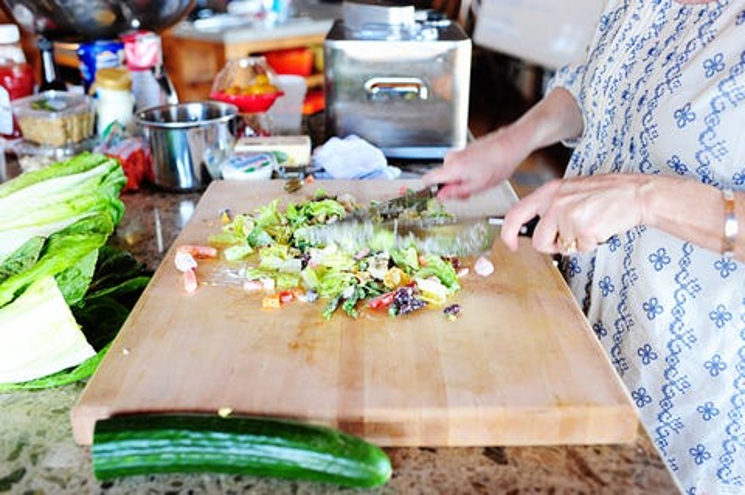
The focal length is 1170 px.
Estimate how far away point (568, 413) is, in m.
1.194
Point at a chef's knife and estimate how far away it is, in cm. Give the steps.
Pixel: (413, 235)
Opposite edges: (295, 235), (531, 231)
Size in the image = √((531 − 295)² + (235 − 231)²) = 236 px
Actual size ≈ 29.5 cm
Distance from the camera = focal length × actual size / size in the image = 1170 × 29.5 / 236 = 146.2 cm
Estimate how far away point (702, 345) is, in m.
1.377
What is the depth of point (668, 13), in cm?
145.8
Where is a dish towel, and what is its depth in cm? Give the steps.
Pixel: (351, 160)
Opposite edges: (314, 155), (399, 169)
Size in the image = √((399 − 314)² + (169 − 155)²) = 86 px
Actual size ≈ 13.2 cm
Distance from the camera = focal length × actual size / size in the image = 1170 × 13.2 / 86 = 179.6 cm
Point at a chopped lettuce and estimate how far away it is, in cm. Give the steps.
Pixel: (334, 261)
Opposite edges: (213, 236), (458, 286)
Size in the image = √((458 − 213)² + (286 − 236)²) = 250 px
Actual size ≈ 30.5 cm
Distance from the camera = focal length × actual size / size in the image = 1170 × 30.5 / 250 = 142.7 cm
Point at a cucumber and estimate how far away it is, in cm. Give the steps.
Pixel: (235, 449)
Opposite edges: (95, 439), (390, 461)
Size in the image = √((390 − 95)² + (461 − 439)²) = 296 px
Actual size ≈ 28.8 cm
Distance from the camera = focal length × actual size / size in the image = 1170 × 28.8 / 296 = 113.8 cm
